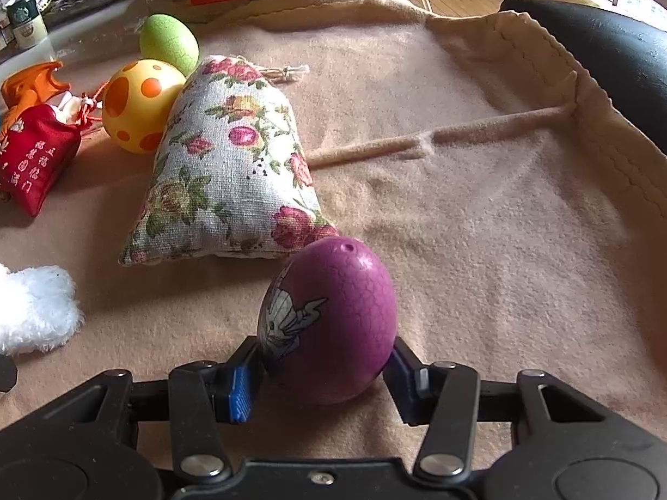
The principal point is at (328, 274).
Along the camera axes (x right, y down, z forward), how far is the purple plastic egg from the camera in each direction? Give signed values in centimetres.
[0.1, 1.6, 10.2]

